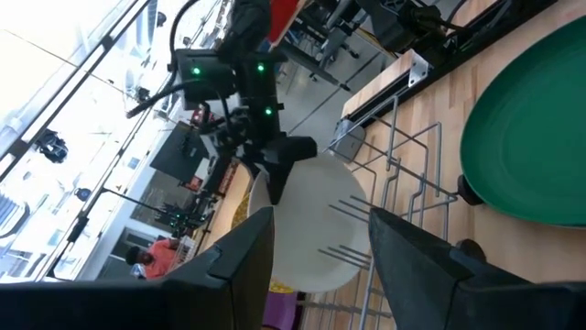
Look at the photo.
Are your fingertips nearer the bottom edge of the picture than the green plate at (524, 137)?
yes

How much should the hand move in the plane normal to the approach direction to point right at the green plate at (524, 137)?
27.5 cm to the right, then 3.4 cm down

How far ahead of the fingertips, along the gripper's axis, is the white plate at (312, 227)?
32.0 cm

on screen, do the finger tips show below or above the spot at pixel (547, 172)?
below

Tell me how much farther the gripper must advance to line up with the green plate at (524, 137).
26.3 cm

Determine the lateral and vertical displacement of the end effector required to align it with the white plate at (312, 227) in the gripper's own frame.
1.6 cm to the right, then 19.8 cm down

